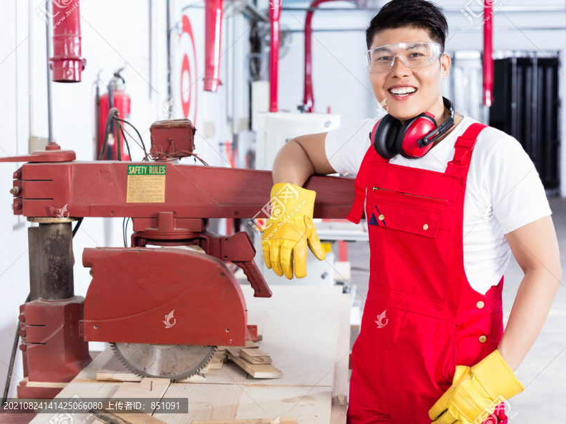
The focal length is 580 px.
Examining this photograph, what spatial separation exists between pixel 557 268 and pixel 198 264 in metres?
0.80

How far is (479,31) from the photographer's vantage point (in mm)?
9348

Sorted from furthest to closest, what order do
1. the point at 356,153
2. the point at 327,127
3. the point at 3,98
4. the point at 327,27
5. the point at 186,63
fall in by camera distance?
the point at 327,27 > the point at 186,63 > the point at 327,127 > the point at 3,98 > the point at 356,153

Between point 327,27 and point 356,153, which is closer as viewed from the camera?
point 356,153

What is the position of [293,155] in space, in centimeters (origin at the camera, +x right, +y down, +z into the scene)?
(3, -15, 158)

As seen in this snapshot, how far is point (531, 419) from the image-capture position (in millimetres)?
3101

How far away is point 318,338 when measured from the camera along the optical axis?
5.97 feet

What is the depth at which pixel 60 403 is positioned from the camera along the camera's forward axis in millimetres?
1384

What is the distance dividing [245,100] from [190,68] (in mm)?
2926

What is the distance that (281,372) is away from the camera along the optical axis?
5.17 feet

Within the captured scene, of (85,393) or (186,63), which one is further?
(186,63)

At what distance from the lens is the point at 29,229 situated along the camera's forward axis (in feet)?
5.21

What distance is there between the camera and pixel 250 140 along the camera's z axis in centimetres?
834

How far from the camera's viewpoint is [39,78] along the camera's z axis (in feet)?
7.52

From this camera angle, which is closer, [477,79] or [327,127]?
[327,127]

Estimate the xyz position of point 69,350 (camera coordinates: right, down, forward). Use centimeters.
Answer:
(-58, 38, 158)

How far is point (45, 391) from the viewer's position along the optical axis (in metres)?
1.56

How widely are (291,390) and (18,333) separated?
0.78 metres

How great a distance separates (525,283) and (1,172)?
1687mm

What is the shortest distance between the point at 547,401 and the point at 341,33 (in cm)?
724

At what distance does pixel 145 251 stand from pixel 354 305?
2792mm

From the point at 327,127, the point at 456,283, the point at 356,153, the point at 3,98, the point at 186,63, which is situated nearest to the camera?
the point at 456,283

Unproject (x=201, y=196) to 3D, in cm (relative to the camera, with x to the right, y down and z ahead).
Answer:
(-21, -4, 150)
